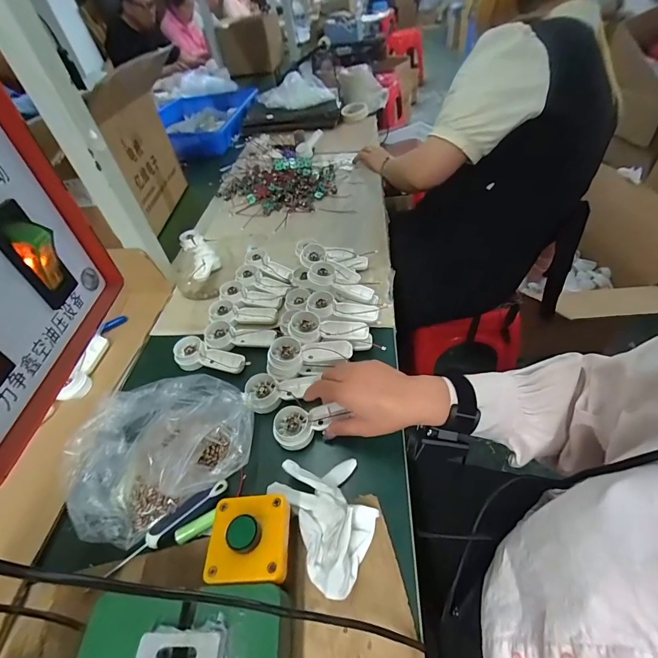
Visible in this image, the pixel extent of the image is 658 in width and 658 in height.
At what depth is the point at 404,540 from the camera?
1.195ft

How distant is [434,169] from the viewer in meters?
0.761

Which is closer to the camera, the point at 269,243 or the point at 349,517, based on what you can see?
the point at 349,517

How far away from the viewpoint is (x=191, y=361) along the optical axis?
20.20 inches

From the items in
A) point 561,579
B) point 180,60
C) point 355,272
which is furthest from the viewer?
point 180,60

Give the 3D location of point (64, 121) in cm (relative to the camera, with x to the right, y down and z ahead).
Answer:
(-33.8, -26.5, 44.8)

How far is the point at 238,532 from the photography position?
1.000 ft

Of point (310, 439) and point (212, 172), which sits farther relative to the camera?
point (212, 172)

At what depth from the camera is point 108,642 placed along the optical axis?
274mm

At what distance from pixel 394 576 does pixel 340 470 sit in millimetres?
108

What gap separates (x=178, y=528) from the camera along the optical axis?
36.3 centimetres

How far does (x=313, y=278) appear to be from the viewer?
21.89 inches

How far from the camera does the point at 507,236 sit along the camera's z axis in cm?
79.4

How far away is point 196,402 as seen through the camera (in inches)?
18.55

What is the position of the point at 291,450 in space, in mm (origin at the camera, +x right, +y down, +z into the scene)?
(-46, 147, 422)

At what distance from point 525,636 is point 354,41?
2449mm

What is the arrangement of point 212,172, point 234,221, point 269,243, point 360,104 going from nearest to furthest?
point 269,243
point 234,221
point 212,172
point 360,104

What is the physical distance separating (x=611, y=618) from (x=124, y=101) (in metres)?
0.985

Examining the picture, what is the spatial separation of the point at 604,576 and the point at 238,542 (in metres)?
0.260

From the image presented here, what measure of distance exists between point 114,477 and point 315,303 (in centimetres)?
33.5

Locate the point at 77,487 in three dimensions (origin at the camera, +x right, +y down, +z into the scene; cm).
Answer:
(-27.2, 17.2, 38.0)

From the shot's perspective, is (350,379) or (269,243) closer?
(350,379)

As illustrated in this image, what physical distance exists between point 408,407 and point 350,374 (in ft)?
0.238
